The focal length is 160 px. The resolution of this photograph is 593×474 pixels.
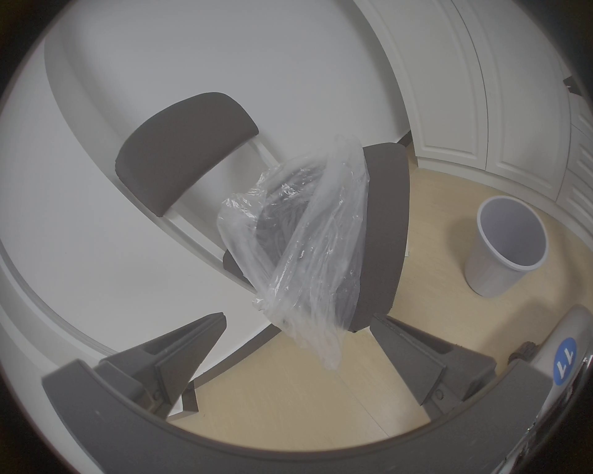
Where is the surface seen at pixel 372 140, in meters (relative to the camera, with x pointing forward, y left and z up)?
(0.792, -0.445, 0.570)

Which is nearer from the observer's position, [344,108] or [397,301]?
[397,301]

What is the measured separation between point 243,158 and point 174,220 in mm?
365

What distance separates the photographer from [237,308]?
1.581 ft

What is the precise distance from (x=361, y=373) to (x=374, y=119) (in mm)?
1202

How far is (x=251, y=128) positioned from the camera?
1.354 ft

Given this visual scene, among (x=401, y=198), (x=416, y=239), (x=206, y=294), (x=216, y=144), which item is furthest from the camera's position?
(x=416, y=239)

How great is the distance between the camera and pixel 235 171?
1.823 feet

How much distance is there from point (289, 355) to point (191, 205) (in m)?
0.698

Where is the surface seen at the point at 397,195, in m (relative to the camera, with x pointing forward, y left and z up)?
(0.207, -0.150, 0.063)

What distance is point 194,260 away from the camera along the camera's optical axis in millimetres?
356

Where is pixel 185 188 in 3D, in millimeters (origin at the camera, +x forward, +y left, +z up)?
(302, 245, 109)

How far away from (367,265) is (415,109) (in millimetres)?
886

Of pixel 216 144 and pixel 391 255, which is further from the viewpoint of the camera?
pixel 216 144

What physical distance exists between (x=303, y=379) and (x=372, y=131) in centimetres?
124.5

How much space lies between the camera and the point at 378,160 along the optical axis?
28.2cm

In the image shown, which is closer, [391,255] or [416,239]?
[391,255]

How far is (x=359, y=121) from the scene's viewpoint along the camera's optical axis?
2.314ft

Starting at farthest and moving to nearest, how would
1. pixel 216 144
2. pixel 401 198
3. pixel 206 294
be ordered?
1. pixel 206 294
2. pixel 216 144
3. pixel 401 198

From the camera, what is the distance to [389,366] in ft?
1.169

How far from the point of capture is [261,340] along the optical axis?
61.5 centimetres

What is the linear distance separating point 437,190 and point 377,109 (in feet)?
1.895

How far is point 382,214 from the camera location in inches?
7.90
